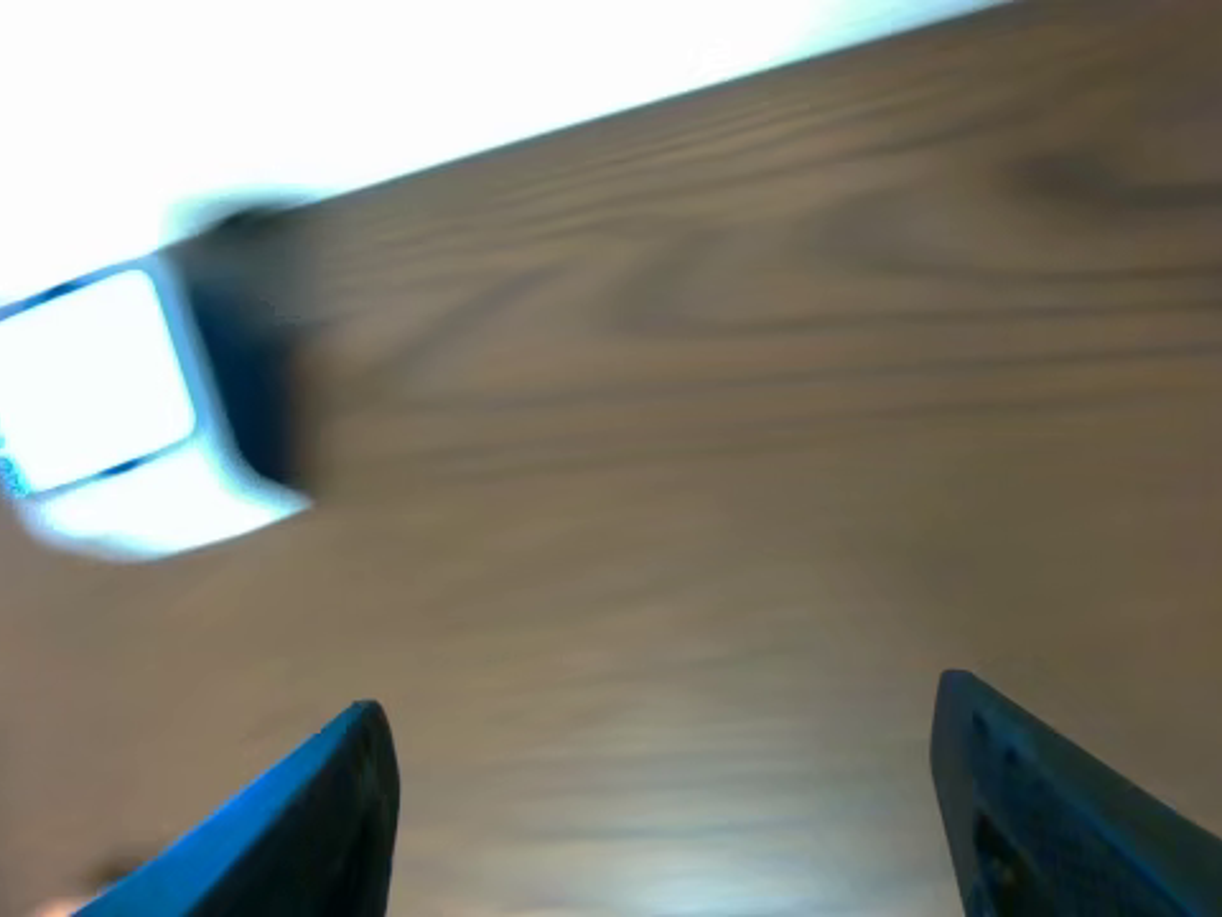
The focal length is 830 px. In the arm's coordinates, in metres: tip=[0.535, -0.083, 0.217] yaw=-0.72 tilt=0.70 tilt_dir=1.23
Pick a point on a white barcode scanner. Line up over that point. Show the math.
White barcode scanner: pixel (123, 411)
Where the gripper would land: (824, 675)
Gap right in the picture ≈ -0.274 m
Gap up in the picture ≈ 0.103 m
Picture right, in the arm's axes = (cos(yaw), sin(yaw)) = (cos(-0.72), sin(-0.72)) = (0.752, -0.659)
Picture up, in the arm's axes = (-sin(yaw), cos(yaw)) = (0.659, 0.752)
Move = gap right * picture right + gap up * picture up = -0.274 * (0.752, -0.659) + 0.103 * (0.659, 0.752) = (-0.138, 0.258) m
Goal = tip + move = (0.535, -0.083) + (-0.138, 0.258) = (0.397, 0.175) m
Distance to move = sqrt((-0.138)^2 + 0.258^2) = 0.293 m
Lined up to begin with (within 0.02 m)? 0.293 >= 0.02, so no
